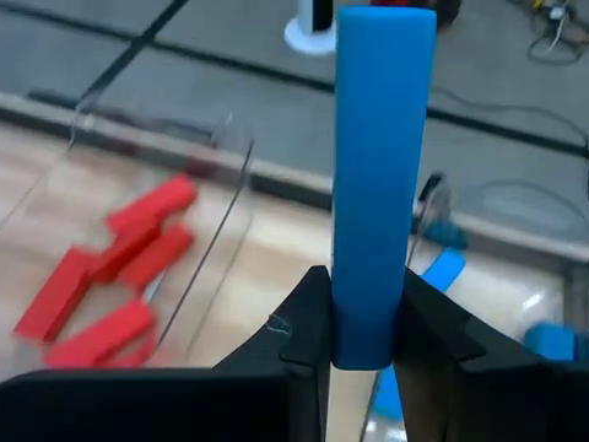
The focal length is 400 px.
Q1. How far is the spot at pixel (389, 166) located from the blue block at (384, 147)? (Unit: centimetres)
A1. 0.4 cm

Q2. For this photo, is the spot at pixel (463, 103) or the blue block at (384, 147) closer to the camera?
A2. the blue block at (384, 147)

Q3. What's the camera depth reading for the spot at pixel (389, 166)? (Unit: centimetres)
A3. 7.6 cm

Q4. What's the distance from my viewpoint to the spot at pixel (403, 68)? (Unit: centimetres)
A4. 6.9 cm

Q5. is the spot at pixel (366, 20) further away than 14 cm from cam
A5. nope

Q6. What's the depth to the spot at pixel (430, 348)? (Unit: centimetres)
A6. 6.9 cm

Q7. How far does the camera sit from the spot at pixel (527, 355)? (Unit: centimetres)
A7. 6.0 cm

